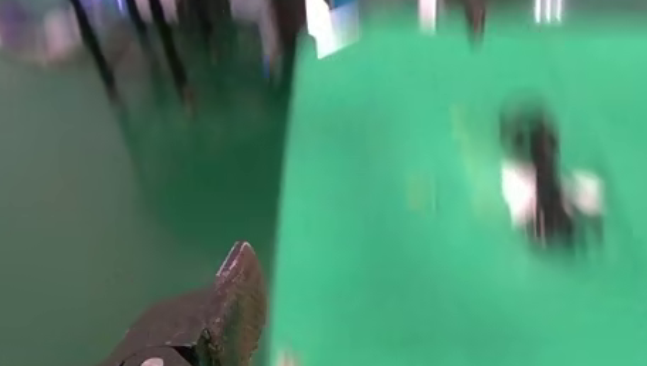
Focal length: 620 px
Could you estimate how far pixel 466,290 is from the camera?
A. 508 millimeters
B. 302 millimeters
A. 508 millimeters

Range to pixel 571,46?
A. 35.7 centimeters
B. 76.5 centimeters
B. 76.5 centimeters

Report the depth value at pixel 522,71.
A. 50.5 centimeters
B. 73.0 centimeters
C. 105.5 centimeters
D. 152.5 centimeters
B. 73.0 centimeters

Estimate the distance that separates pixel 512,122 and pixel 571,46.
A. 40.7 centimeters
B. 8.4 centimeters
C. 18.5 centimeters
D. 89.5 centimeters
C. 18.5 centimeters

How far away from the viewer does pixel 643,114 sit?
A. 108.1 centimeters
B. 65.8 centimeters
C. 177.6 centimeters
B. 65.8 centimeters

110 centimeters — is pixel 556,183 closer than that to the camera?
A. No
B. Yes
B. Yes

